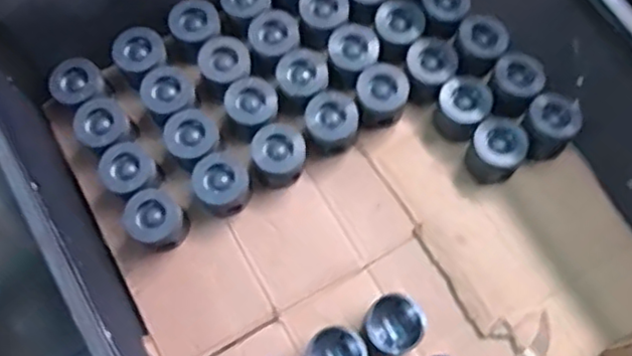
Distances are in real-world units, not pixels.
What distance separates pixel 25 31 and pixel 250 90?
35.3cm

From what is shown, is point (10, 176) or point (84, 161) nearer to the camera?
point (10, 176)

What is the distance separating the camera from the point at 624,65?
100.0cm

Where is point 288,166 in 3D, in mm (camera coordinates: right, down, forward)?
(-44, -18, 1058)

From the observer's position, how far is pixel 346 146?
3.659ft

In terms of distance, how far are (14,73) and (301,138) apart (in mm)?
475

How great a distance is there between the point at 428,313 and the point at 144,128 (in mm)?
561

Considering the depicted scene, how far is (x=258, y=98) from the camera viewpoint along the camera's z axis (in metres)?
1.089

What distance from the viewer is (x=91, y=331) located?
2.435 ft

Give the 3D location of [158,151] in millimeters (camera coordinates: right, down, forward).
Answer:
(-271, -46, 1154)

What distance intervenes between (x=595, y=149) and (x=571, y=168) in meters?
0.047

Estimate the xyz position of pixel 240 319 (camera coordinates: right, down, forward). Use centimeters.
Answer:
(-11.7, 21.8, 103.6)

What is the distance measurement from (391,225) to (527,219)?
0.723 ft

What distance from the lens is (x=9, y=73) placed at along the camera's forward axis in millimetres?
1074

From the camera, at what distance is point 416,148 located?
1141mm

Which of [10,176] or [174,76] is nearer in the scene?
[10,176]

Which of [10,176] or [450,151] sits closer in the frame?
[10,176]

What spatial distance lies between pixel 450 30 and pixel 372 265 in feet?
1.416

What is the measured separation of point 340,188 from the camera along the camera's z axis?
3.676ft

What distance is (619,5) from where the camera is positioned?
0.873 meters

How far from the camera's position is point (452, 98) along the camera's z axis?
1.086 metres
